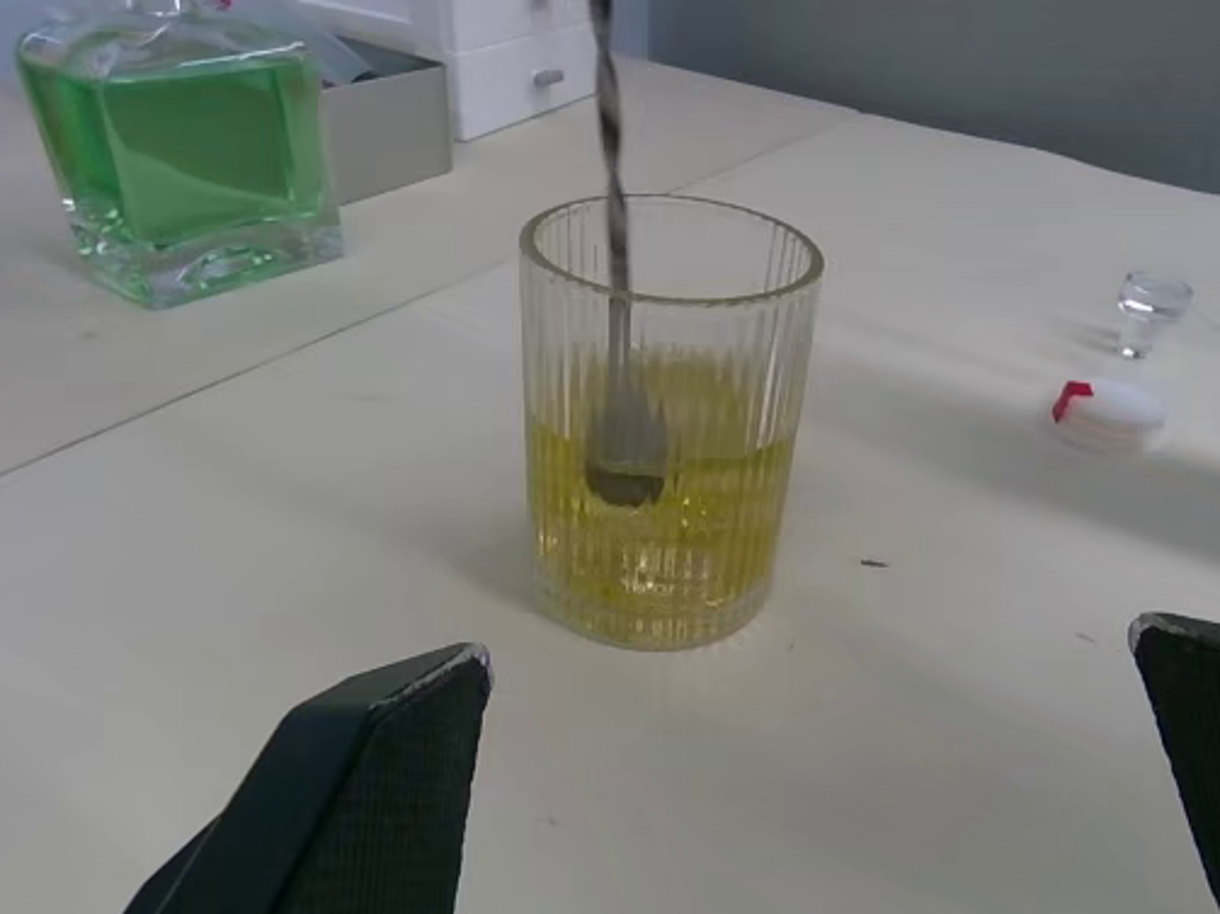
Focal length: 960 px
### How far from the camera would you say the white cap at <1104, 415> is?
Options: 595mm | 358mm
358mm

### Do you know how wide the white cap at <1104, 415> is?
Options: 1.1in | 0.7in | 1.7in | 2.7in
1.7in

